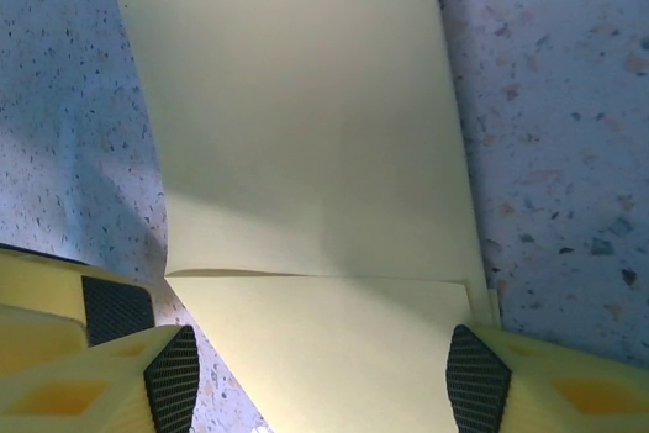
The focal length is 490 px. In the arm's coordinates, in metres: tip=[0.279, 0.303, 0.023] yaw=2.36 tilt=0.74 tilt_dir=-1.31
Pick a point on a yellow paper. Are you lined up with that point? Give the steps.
Yellow paper: at (337, 359)
Where the gripper would land if it went straight down: (372, 321)
Offset right in the picture: about -0.011 m
Offset up in the picture: about -0.012 m
Picture right, in the arm's axes = (cos(yaw), sin(yaw)) = (cos(2.36), sin(2.36)) = (-0.710, 0.704)
Picture up, in the arm's axes = (-sin(yaw), cos(yaw)) = (-0.704, -0.710)
Move = offset right * picture right + offset up * picture up = -0.011 * (-0.710, 0.704) + (-0.012) * (-0.704, -0.710) = (0.016, 0.001) m
Goal = tip + move = (0.279, 0.303) + (0.016, 0.001) = (0.295, 0.304) m
Length of the move = sqrt(0.016^2 + 0.001^2) = 0.016 m
Lined up (within 0.02 m)? 0.016 < 0.02, so yes
